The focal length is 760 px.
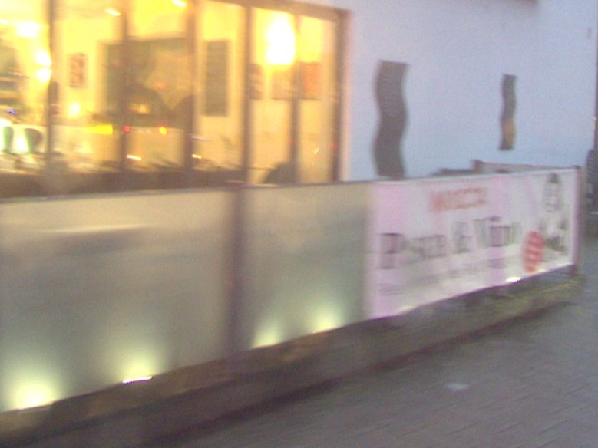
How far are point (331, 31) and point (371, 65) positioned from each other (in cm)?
56

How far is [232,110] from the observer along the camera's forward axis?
9.90 m

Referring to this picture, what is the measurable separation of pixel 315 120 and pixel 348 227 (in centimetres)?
458

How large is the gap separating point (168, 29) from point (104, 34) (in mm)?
1460

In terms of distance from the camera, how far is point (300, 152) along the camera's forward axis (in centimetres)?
762

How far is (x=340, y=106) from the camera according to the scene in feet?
26.6

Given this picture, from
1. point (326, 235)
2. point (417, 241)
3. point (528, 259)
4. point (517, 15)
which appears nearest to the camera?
point (326, 235)

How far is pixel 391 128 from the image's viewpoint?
339 inches

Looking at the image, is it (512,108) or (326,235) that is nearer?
(326,235)

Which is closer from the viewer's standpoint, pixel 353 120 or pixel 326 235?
pixel 326 235

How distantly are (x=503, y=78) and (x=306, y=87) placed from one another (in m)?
3.12

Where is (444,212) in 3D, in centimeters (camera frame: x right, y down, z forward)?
(93, -9, 515)

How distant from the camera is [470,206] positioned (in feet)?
17.8

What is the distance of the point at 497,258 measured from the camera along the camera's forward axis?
227 inches

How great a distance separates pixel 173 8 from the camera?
10.6 m

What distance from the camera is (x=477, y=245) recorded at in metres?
5.57

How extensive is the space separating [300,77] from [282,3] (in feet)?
2.44

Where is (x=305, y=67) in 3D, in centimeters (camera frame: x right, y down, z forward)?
(8, -180, 909)

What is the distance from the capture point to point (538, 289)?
12.0m

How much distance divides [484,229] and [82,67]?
844 centimetres

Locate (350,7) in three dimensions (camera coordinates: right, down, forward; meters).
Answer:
(0.54, -2.20, 8.02)

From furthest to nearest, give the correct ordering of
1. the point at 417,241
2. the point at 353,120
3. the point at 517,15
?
the point at 517,15 > the point at 353,120 > the point at 417,241
